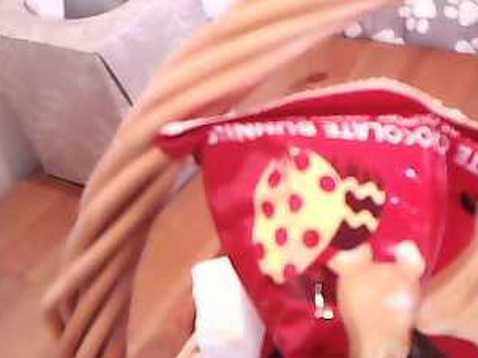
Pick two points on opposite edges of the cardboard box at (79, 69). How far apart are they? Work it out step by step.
Physical size ≈ 14.3 cm
Edge pixels: (11, 106), (200, 6)
Size in pixels = √((200 − 11)² + (106 − 6)²) = 214 px
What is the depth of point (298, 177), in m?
0.11
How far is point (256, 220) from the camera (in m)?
0.11
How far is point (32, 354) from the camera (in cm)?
40.0
